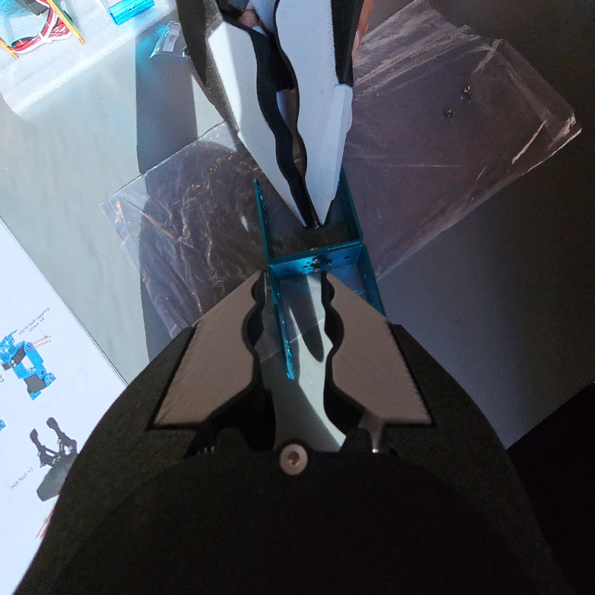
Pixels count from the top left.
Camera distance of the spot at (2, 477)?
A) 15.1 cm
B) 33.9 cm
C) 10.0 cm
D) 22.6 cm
A

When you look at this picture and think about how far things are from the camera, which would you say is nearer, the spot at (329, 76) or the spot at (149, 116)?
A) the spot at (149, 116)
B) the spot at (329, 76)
B

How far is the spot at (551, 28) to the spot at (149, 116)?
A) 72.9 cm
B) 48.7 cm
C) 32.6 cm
C

